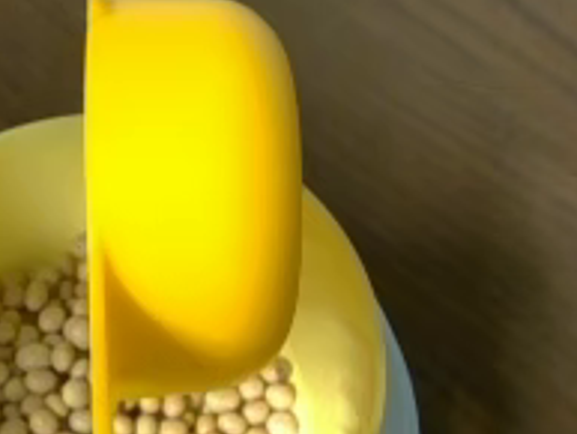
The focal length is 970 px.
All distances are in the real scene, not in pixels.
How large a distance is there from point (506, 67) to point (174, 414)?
18.2cm

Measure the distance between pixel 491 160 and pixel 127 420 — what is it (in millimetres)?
160

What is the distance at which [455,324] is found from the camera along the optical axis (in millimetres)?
296

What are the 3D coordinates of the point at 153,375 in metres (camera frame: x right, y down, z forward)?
(-0.019, 0.022, 0.133)

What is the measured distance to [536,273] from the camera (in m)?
0.31

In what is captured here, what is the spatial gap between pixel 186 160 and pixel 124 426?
10.9cm

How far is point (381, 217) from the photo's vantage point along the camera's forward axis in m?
0.31

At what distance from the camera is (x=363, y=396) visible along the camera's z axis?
7.80 inches

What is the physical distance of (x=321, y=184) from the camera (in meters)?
0.32

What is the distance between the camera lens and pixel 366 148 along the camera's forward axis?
1.074 ft

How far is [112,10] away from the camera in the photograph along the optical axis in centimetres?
13.9

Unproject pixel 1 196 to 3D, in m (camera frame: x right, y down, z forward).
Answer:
(-0.068, -0.005, 0.226)

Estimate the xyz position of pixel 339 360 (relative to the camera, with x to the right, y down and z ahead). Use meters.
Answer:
(0.010, 0.031, 0.212)

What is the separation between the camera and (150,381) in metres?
0.13

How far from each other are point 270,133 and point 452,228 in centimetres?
18.8

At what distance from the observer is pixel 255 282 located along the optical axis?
5.20 inches
